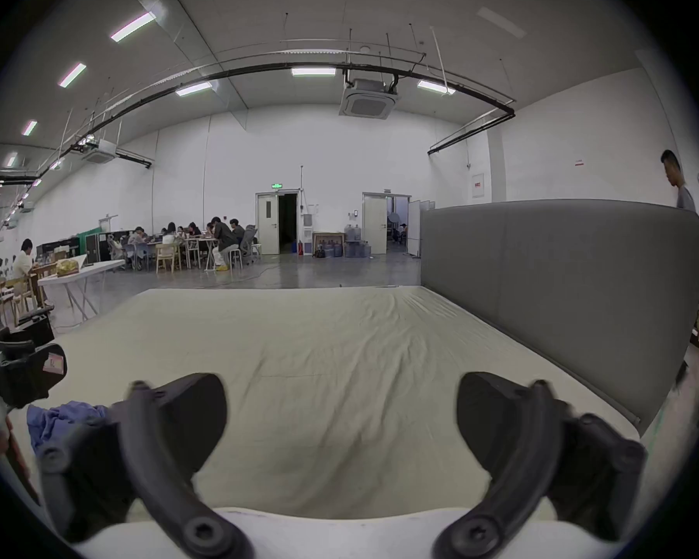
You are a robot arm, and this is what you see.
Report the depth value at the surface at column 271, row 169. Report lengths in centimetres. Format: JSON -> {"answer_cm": 645.6}
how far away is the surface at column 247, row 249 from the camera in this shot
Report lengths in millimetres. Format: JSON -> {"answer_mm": 5183}
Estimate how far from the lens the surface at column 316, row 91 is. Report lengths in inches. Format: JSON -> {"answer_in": 206.6}
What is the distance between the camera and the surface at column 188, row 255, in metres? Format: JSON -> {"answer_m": 4.602}
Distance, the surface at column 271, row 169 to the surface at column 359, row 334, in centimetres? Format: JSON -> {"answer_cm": 734.4}
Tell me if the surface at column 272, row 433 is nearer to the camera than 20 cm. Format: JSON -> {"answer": false}
